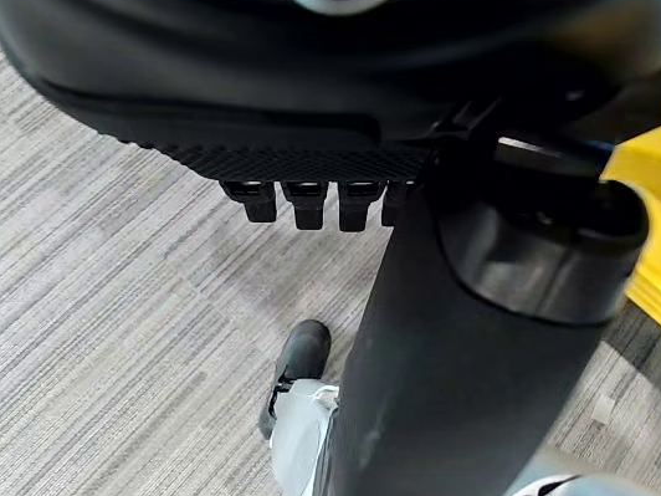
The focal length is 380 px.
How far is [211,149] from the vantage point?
0.226 ft

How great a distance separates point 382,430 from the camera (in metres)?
0.07

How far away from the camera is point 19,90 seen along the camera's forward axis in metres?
0.61

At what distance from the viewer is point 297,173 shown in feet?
0.28

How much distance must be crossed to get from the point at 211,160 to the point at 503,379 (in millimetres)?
67

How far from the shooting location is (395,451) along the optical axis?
0.226ft

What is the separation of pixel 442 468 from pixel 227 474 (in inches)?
22.31

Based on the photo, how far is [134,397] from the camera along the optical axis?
0.54 metres

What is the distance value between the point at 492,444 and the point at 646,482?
0.76 meters

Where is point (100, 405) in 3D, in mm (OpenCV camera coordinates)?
(-327, 224, 534)

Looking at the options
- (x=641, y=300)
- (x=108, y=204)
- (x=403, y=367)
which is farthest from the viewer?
(x=108, y=204)

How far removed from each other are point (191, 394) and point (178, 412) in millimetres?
29

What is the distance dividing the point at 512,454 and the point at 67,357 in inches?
25.27

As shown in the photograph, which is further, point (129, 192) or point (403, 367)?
point (129, 192)

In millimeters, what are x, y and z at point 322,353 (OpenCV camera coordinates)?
(-12, 155, 550)

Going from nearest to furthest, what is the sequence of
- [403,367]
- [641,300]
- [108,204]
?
[403,367]
[641,300]
[108,204]

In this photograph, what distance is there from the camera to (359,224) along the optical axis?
6.43 inches

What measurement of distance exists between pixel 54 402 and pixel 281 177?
627mm

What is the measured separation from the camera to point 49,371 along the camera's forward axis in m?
0.54

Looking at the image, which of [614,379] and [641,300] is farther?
[614,379]

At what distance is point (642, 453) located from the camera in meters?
0.57

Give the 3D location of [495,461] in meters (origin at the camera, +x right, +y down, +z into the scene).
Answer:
(0.027, 0.035, 0.061)

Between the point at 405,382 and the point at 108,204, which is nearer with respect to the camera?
the point at 405,382
